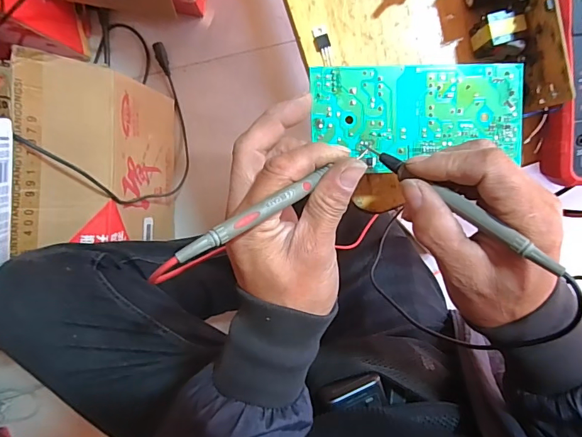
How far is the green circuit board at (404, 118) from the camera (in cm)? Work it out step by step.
Opposite edges: (310, 121), (522, 117)
Physical span ≈ 14.6 cm
Apparent span = √((522 − 310)² + (121 − 117)²) = 212 px
Focal length ≈ 420 px
Distance from the camera = focal length × physical span ÷ apparent span = 420 × 14.6 ÷ 212 = 28.9 cm
